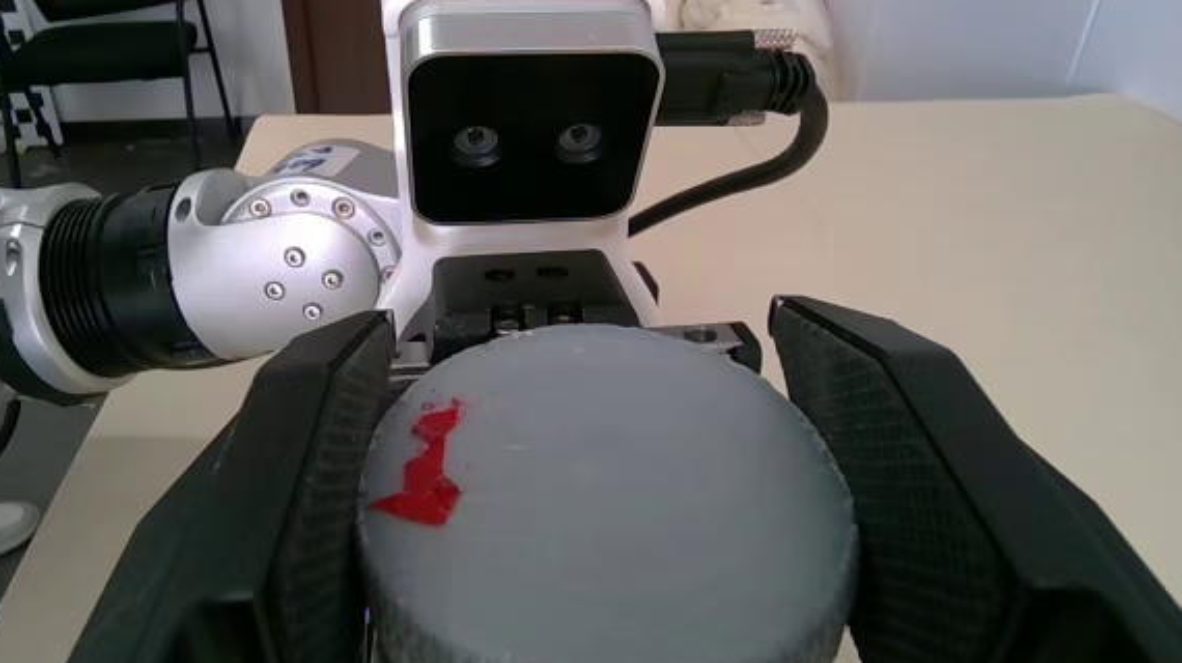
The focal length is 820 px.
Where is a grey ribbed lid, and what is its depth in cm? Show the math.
Position in the image: (633, 579)
Edges: (361, 540), (855, 540)
Size in pixels = 855 - 361 = 494 px
Real size ≈ 4.4 cm
Depth = focal length · real size / size in pixels = 820 · 4.4 / 494 = 7.3 cm
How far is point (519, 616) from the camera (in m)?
0.065
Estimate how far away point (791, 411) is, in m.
0.086
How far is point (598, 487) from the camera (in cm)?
7.6
